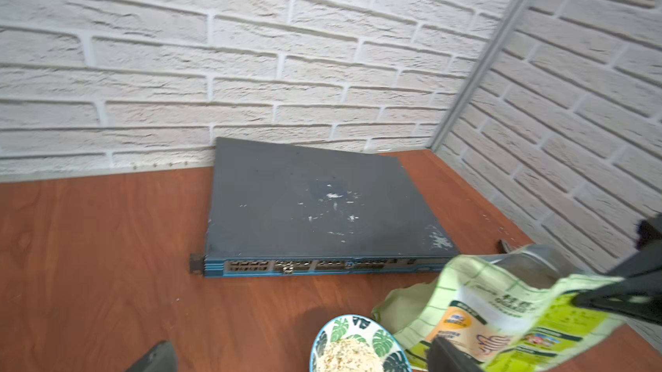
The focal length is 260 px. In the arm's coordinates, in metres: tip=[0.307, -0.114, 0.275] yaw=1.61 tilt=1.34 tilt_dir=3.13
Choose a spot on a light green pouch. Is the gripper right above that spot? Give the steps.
Light green pouch: pixel (503, 317)
Going straight down, the gripper lands: below the picture
Offset right in the picture ≈ 0.213 m
Offset up in the picture ≈ 0.082 m
Picture right, in the arm's axes = (cos(yaw), sin(yaw)) = (cos(1.61), sin(1.61)) = (-0.039, 0.999)
Picture up, in the arm's axes = (-sin(yaw), cos(yaw)) = (-0.999, -0.039)
Move = offset right * picture right + offset up * picture up = 0.213 * (-0.039, 0.999) + 0.082 * (-0.999, -0.039) = (-0.090, 0.210) m
Target = tip + move = (0.307, -0.114) + (-0.090, 0.210) = (0.217, 0.096) m
Distance to move = sqrt((-0.090)^2 + 0.210^2) = 0.228 m
Lined up (within 0.02 m)? 0.228 >= 0.02, so no
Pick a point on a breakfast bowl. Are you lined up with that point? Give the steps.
Breakfast bowl: pixel (390, 349)
Going straight down, the gripper lands: below the picture
Offset right in the picture ≈ 0.152 m
Offset up in the picture ≈ 0.093 m
Picture right, in the arm's axes = (cos(yaw), sin(yaw)) = (cos(1.61), sin(1.61)) = (-0.039, 0.999)
Picture up, in the arm's axes = (-sin(yaw), cos(yaw)) = (-0.999, -0.039)
Move = offset right * picture right + offset up * picture up = 0.152 * (-0.039, 0.999) + 0.093 * (-0.999, -0.039) = (-0.099, 0.148) m
Target = tip + move = (0.307, -0.114) + (-0.099, 0.148) = (0.208, 0.034) m
Distance to move = sqrt((-0.099)^2 + 0.148^2) = 0.178 m
Lined up (within 0.02 m)? 0.178 >= 0.02, so no
